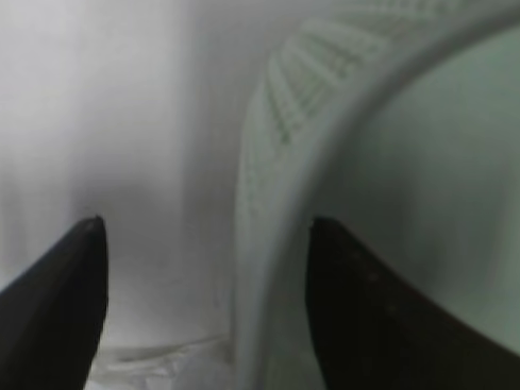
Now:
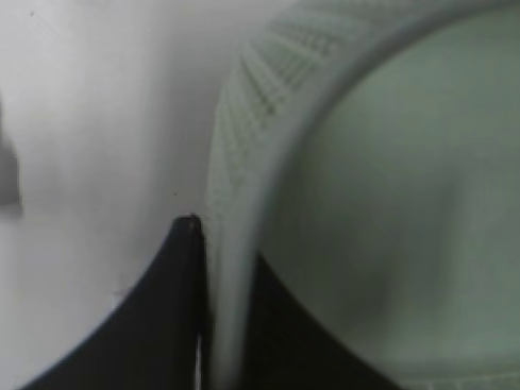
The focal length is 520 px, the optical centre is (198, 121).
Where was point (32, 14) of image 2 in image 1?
out of view
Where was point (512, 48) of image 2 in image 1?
out of view
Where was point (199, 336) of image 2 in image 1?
on the gripper
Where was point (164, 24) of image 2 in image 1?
[155, 77]
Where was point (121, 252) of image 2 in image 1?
hidden
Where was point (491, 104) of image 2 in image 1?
out of view
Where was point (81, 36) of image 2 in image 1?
[53, 86]
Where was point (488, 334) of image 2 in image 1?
out of view
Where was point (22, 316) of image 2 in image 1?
out of view
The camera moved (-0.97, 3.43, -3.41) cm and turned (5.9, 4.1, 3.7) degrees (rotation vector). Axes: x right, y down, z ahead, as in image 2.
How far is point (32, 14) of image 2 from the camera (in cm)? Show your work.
Same point in image 1: out of view, so can't triangulate
Depth by eye ≈ 16.3 cm
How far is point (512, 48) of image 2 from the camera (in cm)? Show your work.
Same point in image 1: out of view, so can't triangulate
Depth by eye ≈ 15.6 cm
